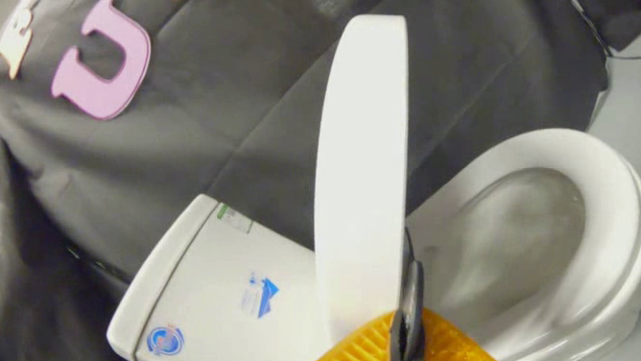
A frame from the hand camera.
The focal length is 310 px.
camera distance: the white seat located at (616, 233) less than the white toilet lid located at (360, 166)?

nope

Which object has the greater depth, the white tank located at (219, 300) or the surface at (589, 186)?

the white tank located at (219, 300)

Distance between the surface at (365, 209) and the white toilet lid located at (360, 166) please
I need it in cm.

1.9 centimetres

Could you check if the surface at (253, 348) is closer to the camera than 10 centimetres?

nope

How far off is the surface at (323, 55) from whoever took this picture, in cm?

65.9 centimetres

